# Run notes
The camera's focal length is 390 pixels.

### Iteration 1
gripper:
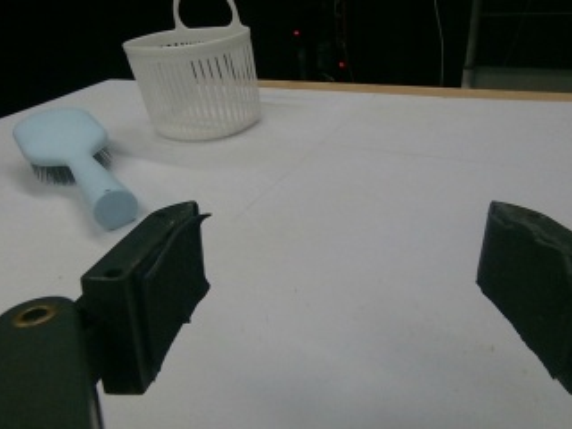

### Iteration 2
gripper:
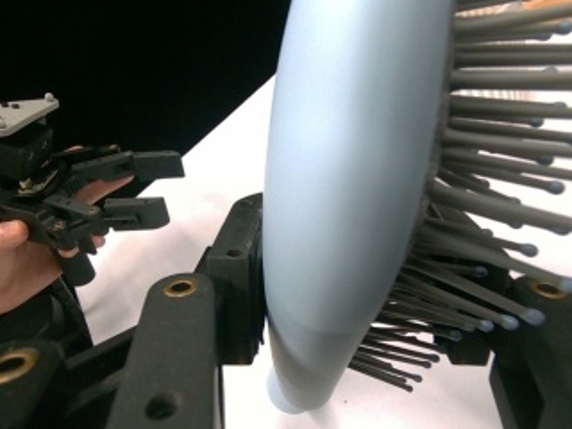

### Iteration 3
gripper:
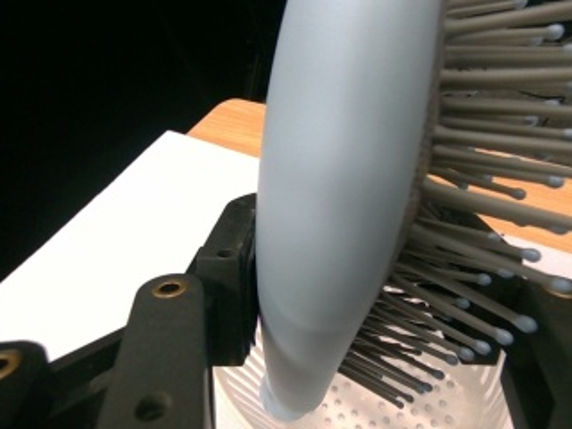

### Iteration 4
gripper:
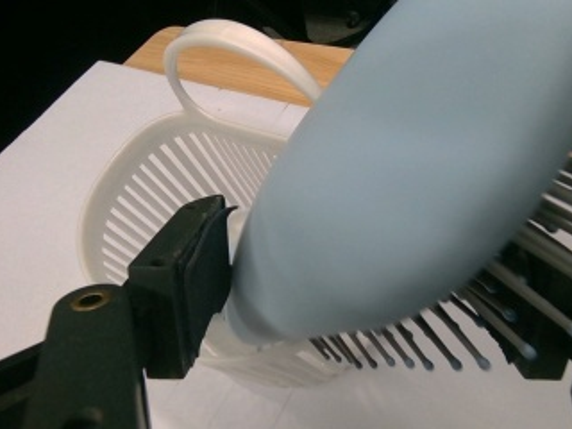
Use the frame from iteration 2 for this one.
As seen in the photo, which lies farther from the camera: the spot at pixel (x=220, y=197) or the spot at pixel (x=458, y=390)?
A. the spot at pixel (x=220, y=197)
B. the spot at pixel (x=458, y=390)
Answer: A. the spot at pixel (x=220, y=197)
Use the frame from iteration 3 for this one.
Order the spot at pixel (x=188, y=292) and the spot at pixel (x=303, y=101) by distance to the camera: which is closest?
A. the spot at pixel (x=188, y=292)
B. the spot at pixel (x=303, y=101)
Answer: B. the spot at pixel (x=303, y=101)
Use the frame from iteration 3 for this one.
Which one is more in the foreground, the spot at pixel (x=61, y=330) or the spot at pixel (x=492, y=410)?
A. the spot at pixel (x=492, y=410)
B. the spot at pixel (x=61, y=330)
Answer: A. the spot at pixel (x=492, y=410)
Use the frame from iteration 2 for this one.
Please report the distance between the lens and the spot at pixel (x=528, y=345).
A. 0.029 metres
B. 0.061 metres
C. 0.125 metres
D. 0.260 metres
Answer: B. 0.061 metres
